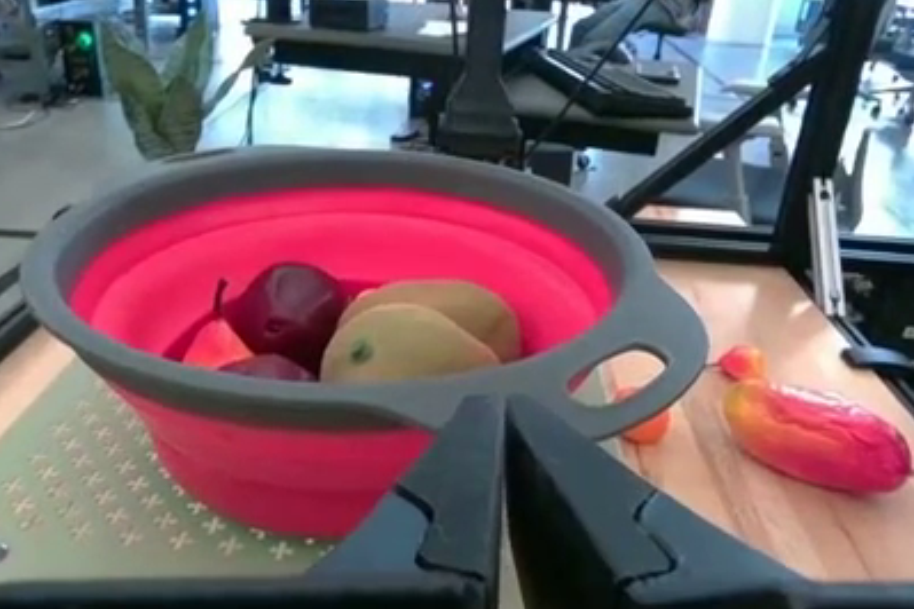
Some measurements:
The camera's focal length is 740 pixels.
For the fruit near [809, 433], the width is 59 mm.
Comparing the kiwi near [489, 307] with the fruit near [809, 433], the nearer to the camera is the kiwi.
